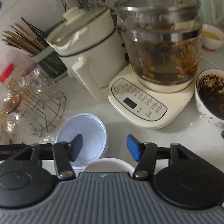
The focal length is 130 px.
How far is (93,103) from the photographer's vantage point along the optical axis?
0.33m

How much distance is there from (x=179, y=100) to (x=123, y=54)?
0.19 metres

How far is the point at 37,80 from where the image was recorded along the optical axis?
0.28 metres

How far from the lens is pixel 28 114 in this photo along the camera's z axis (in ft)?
0.90

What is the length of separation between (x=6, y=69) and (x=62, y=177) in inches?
20.01

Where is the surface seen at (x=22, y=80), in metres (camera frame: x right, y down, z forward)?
(-0.260, -0.089, 0.297)

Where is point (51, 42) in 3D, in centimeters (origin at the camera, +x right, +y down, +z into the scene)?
(-13.8, -16.1, 24.1)

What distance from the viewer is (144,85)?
0.873 ft

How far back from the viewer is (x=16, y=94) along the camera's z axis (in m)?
0.25

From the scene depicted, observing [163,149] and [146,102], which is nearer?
[163,149]

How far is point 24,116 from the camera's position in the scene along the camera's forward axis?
271 mm

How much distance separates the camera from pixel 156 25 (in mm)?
135

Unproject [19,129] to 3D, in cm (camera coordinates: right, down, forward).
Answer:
(-35.2, 7.2, 38.8)

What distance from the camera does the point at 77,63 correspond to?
0.733 feet

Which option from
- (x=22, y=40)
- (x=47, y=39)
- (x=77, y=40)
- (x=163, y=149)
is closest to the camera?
(x=163, y=149)

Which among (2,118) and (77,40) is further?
(2,118)

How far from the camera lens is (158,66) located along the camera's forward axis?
0.648 ft

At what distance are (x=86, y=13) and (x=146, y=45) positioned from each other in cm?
16.8

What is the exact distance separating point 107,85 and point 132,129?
135 millimetres

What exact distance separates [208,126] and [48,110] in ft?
1.44

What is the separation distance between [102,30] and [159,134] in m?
0.24

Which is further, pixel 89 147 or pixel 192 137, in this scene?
pixel 89 147

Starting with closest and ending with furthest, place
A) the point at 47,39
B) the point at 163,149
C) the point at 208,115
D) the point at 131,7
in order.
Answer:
the point at 163,149, the point at 131,7, the point at 208,115, the point at 47,39
